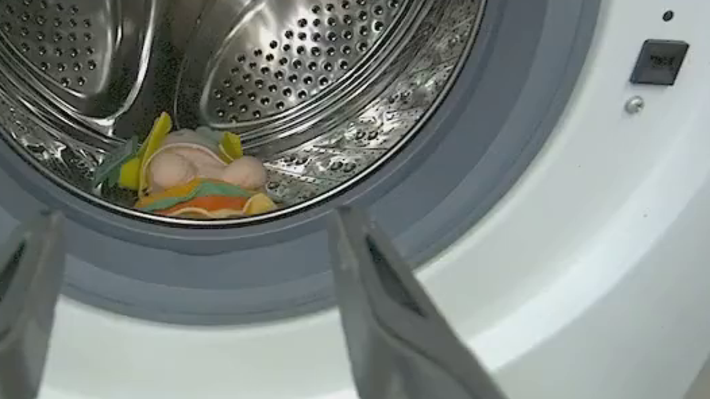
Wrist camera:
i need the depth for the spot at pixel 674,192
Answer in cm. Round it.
approx. 38 cm
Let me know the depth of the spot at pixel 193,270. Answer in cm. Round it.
approx. 38 cm
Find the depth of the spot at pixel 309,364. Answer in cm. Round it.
approx. 41 cm
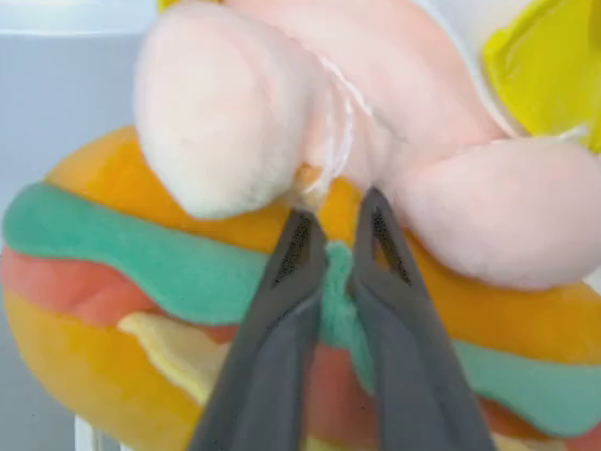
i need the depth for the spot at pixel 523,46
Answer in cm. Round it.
approx. 9 cm
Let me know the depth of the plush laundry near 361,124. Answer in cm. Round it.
approx. 10 cm
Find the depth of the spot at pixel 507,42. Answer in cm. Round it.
approx. 9 cm
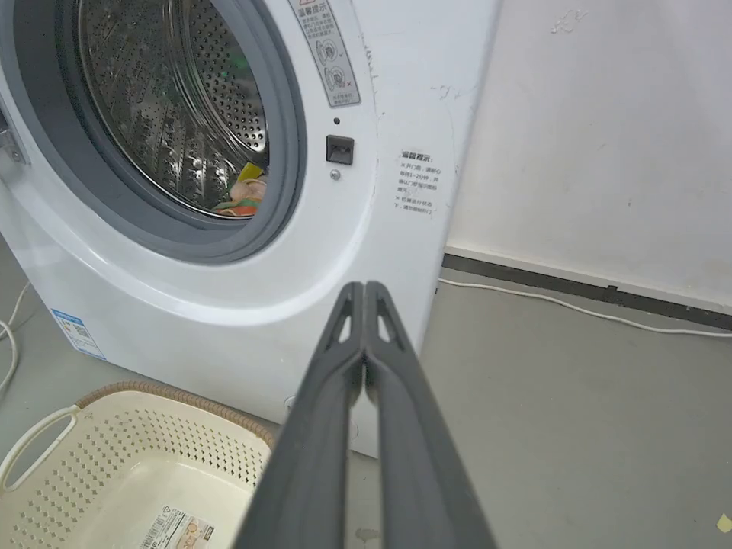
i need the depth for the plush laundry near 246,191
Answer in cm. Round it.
approx. 58 cm
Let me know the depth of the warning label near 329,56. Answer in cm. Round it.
approx. 26 cm
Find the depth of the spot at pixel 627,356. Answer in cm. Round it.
approx. 76 cm
